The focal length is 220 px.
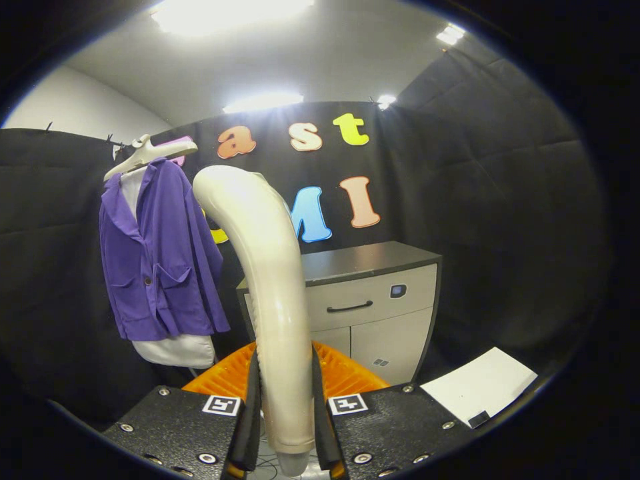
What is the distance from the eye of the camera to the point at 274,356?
0.304 feet

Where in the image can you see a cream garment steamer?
(266, 266)

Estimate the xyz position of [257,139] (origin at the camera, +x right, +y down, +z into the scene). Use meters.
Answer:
(-0.332, -0.671, 1.092)

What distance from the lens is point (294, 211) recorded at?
107.9cm

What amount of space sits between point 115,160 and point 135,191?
41.27 inches

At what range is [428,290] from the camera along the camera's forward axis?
54.0 cm

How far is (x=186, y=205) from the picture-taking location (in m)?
0.49

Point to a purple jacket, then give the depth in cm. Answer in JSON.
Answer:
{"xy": [158, 260], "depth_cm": 44.2}

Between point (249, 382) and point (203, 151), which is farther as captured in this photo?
point (203, 151)

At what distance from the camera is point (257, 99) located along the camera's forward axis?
2695 millimetres

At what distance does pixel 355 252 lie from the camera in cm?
77.0

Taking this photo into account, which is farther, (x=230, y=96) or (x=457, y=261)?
(x=230, y=96)

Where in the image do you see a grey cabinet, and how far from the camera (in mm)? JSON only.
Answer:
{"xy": [372, 300], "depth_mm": 519}

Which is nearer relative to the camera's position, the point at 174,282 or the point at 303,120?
the point at 174,282

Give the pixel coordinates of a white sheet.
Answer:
[478,387]

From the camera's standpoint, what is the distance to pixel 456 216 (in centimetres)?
86.9

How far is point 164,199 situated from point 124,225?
15.0cm

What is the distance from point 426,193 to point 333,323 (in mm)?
889

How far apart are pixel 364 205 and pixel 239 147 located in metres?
0.79

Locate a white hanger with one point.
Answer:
[148,155]

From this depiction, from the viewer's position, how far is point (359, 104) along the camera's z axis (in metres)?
1.13

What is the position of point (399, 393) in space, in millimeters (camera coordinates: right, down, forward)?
(35, 67, 61)
